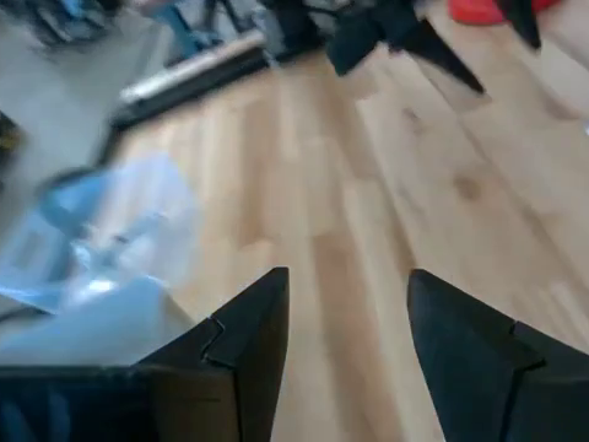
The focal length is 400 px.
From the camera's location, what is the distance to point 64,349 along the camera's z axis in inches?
13.94

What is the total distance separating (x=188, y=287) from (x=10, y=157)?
4154mm

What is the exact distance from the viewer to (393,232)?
0.350 m

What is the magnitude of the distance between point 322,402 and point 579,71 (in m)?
0.397

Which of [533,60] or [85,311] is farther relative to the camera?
[533,60]

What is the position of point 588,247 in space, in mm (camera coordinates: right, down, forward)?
(210, 19, 269)

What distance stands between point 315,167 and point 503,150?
196 millimetres

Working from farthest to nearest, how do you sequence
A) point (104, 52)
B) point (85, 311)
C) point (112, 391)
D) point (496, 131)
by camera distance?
point (104, 52), point (496, 131), point (85, 311), point (112, 391)

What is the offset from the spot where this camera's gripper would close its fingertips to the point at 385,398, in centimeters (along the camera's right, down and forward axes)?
(4.6, 10.1, 15.7)

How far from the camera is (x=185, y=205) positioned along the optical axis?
51.2 centimetres

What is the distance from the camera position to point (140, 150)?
0.675 meters

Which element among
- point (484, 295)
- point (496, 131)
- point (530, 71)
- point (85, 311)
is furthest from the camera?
point (530, 71)

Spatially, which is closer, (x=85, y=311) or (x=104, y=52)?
(x=85, y=311)

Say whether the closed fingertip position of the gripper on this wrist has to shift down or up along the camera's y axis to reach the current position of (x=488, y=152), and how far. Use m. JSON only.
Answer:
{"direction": "up", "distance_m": 0.084}

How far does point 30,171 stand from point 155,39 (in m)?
1.815

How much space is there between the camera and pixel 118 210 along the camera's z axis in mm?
572

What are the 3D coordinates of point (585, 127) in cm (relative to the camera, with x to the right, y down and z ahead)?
(25.8, -8.3, 33.4)

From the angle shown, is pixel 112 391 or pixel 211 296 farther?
pixel 211 296

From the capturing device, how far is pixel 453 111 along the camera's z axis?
41.9cm

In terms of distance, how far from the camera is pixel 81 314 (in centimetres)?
33.2

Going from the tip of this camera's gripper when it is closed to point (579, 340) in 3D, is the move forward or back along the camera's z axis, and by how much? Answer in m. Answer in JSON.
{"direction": "forward", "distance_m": 0.128}

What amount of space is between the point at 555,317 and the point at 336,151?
280mm

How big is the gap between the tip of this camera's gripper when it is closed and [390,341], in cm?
20.1

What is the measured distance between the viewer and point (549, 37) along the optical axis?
0.434 metres

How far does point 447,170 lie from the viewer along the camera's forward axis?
1.213 feet

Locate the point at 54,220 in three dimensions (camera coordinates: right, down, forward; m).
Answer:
(-0.312, -0.001, 0.534)

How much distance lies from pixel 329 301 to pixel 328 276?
24mm
